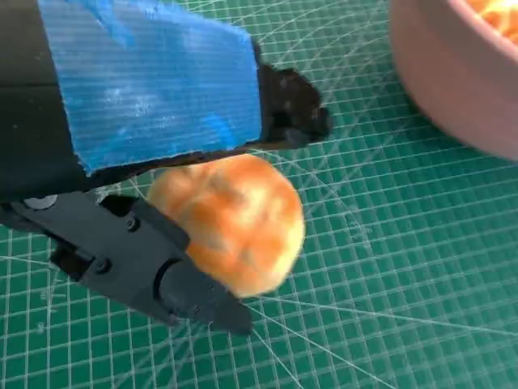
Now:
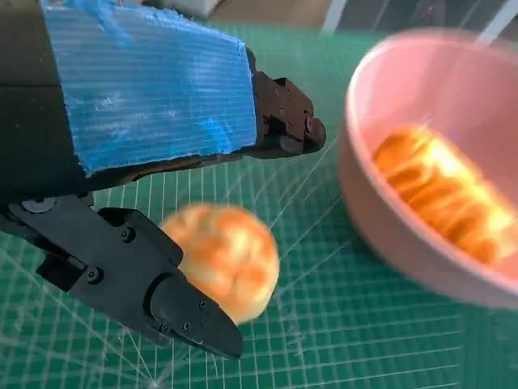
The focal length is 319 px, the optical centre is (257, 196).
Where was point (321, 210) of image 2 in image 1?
[367, 98]
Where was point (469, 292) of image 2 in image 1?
out of view
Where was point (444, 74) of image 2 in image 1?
out of view
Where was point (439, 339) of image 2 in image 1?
[512, 219]
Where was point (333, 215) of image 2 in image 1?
[381, 103]
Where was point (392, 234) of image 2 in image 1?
[481, 91]
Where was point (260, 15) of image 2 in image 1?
out of view
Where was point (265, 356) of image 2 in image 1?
[331, 255]
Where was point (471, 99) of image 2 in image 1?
out of view
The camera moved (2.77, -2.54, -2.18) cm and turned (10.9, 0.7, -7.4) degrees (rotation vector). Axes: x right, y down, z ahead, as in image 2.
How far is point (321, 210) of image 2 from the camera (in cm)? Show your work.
In image 1: (367, 98)
Lens distortion: small
Corrected for the turn = (367, 98) rotated by (-10.9, -0.7, 7.4) degrees = (366, 176)
Disparity in x = 366 - 321 = 45 px
Pixels from centre = 366 - 257 = 109 px
Depth = (focal length * move right - pixels from centre * move ahead) / disparity = (319 * 2.77 - 109 * (-2.18)) / 45 = (883.63 - (-237.62)) / 45 = 1121.25 / 45 = 24.9 cm
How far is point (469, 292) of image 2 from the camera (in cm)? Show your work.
In image 1: out of view, so can't triangulate
Depth by eye ≈ 15.3 cm
